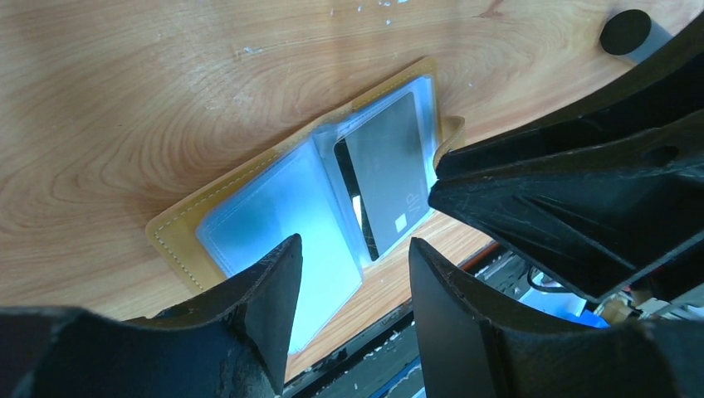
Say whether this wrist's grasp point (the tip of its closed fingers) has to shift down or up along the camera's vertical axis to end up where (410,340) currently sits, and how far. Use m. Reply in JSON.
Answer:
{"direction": "down", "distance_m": 0.107}

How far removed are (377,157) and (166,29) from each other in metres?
0.102

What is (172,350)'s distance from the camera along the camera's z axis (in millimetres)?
45

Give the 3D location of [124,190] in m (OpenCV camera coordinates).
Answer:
(-0.082, -0.004, 0.124)

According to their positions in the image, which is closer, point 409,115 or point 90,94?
point 90,94

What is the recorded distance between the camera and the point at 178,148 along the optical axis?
130mm

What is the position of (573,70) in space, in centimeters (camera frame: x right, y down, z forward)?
(18.6, -11.4, 30.8)

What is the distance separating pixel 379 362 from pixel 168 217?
232 mm

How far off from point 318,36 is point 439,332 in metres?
0.121

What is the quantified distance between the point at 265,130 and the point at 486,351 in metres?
0.120

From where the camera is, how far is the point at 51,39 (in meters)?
0.097

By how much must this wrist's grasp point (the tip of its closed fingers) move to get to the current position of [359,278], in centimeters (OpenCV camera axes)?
(0.2, 2.6, 5.6)

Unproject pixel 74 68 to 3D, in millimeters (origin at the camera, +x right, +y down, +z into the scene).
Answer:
(-82, -39, 103)

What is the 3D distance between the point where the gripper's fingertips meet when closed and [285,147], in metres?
0.051

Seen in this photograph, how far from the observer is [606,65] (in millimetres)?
349

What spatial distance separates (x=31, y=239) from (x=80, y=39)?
0.064 m

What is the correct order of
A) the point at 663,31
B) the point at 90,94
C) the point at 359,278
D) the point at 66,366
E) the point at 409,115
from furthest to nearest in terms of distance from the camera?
1. the point at 663,31
2. the point at 359,278
3. the point at 409,115
4. the point at 90,94
5. the point at 66,366

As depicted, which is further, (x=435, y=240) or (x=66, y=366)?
(x=435, y=240)

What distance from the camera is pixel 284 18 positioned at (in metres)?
0.135

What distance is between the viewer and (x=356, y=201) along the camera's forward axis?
7.21 inches

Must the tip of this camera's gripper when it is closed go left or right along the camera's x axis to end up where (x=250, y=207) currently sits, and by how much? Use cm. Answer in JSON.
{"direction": "left", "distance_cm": 4.1}

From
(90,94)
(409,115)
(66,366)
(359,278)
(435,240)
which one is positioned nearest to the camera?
(66,366)

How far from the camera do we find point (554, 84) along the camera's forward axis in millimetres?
295

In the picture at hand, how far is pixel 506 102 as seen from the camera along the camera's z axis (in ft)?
0.851

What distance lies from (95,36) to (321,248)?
0.117 m

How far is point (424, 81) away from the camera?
183mm
